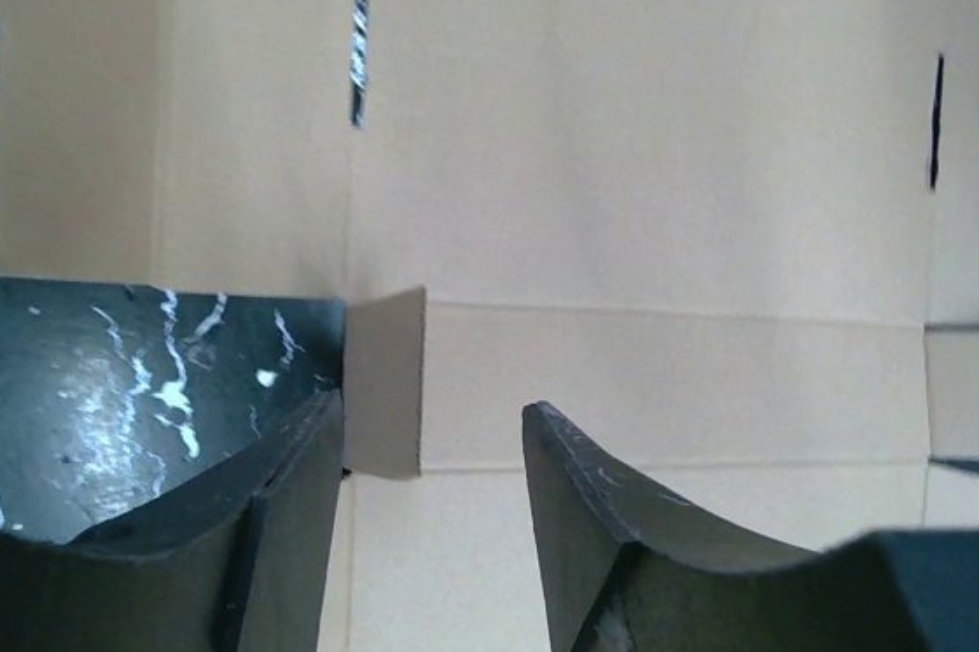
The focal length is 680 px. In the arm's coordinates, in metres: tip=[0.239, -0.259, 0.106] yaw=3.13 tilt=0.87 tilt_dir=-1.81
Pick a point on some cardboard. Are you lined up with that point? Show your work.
Cardboard: pixel (642, 112)
Going straight down, the gripper lands at: (374, 380)
Error right in the picture ≈ 0.106 m
Error up in the picture ≈ 0.102 m
Picture right, in the arm's axes = (cos(yaw), sin(yaw)) = (cos(3.13), sin(3.13)) = (-1.000, 0.012)
Picture up, in the arm's axes = (-sin(yaw), cos(yaw)) = (-0.012, -1.000)
Move = error right × picture right + error up × picture up = 0.106 × (-1.000, 0.012) + 0.102 × (-0.012, -1.000) = (-0.107, -0.101) m
New position = tip + move = (0.239, -0.259) + (-0.107, -0.101) = (0.132, -0.360) m
Length of the move = √((-0.107)² + (-0.101)²) = 0.147 m
Lined up (within 0.02 m)? 0.147 ≥ 0.02, so no
